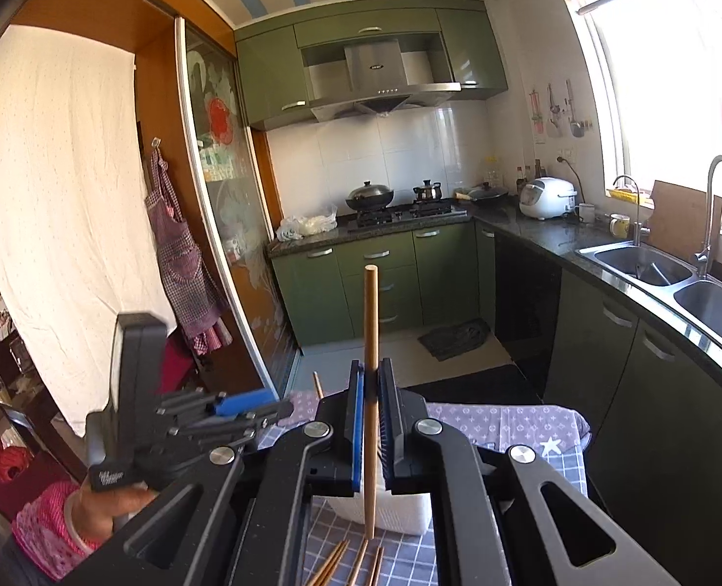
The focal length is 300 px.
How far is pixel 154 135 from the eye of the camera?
39.57 inches

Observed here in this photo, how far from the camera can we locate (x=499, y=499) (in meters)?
0.061

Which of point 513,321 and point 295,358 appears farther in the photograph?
point 295,358

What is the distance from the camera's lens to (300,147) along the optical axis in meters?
2.027

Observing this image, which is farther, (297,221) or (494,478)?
(297,221)

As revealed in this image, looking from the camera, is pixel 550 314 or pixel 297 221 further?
pixel 297 221

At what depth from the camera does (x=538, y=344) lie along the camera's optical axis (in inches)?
45.62

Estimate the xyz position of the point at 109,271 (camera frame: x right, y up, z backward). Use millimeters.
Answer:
(-926, 85, -817)

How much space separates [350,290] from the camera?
189.0 centimetres

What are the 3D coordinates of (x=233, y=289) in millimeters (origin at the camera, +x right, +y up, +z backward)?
(-570, 18, -1267)

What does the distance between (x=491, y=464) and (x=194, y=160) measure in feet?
4.346

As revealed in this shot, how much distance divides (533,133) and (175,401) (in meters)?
2.146

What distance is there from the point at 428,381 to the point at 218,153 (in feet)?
5.466

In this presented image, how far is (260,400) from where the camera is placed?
0.253 m

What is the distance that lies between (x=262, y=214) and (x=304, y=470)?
76.84 inches

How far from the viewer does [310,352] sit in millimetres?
2119

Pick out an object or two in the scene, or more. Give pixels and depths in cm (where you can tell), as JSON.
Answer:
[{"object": "holder", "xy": [393, 511], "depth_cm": 27.4}, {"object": "chopstick", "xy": [371, 347]}]

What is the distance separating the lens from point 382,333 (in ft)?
6.656
